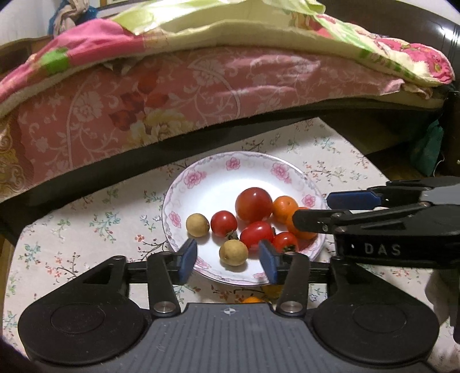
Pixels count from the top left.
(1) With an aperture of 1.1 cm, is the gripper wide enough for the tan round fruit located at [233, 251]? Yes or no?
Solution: no
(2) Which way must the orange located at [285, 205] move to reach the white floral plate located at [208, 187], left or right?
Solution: left
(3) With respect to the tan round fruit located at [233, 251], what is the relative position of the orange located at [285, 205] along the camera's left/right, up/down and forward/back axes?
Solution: right 5.8 cm, up 4.2 cm and forward 4.0 cm
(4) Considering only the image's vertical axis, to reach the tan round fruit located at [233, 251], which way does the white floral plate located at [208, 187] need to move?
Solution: down
